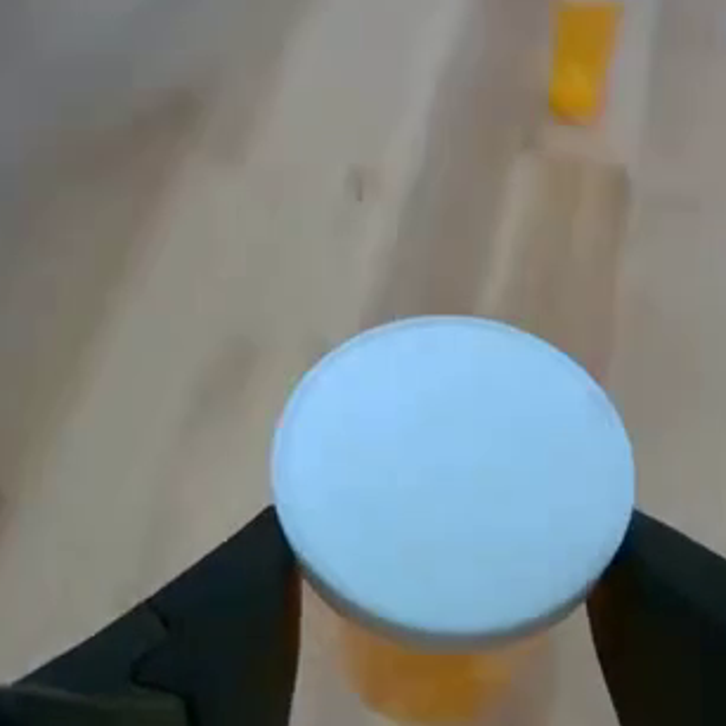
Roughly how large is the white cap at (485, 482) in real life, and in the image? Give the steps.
Physical size ≈ 4.4 cm
Edges: (273, 482), (632, 482)
Apparent size = 632 - 273 = 359 px
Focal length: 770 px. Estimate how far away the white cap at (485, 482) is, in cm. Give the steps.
Distance from the camera = focal length * physical size / apparent size = 770 * 4.4 / 359 = 9.4 cm
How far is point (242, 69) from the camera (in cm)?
34.0
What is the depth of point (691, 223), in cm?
27.9
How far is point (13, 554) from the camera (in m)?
0.24
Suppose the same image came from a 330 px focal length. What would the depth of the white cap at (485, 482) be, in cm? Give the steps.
Distance from the camera = focal length * physical size / apparent size = 330 * 4.4 / 359 = 4.0 cm
